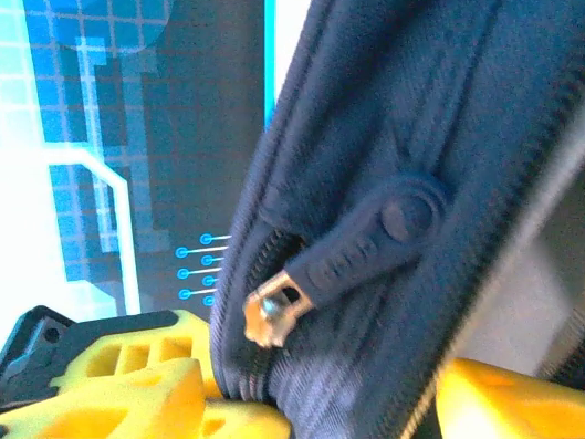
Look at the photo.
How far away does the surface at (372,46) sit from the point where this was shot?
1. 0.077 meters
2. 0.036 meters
1
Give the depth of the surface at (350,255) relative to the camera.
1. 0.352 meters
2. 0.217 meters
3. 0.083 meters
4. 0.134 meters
3
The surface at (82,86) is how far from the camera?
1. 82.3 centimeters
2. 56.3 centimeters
2
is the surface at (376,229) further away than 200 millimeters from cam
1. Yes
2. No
2
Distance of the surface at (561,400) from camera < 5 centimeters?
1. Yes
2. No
2
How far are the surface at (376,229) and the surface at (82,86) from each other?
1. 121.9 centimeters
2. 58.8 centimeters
2
